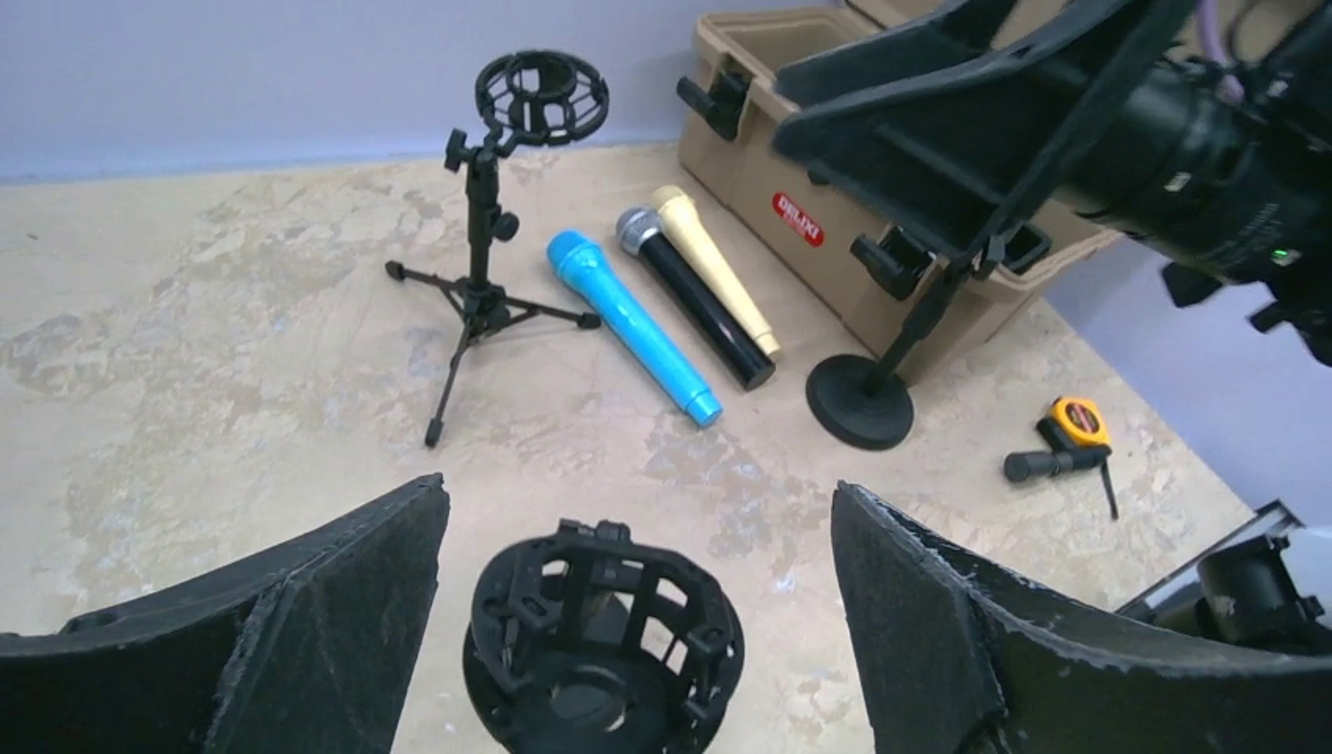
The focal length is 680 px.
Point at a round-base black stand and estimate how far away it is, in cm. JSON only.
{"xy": [867, 417], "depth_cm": 64.0}
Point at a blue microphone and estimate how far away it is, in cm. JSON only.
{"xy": [575, 255], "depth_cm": 63.9}
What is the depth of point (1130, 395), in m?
0.787
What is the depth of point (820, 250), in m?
0.709
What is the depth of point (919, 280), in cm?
59.3
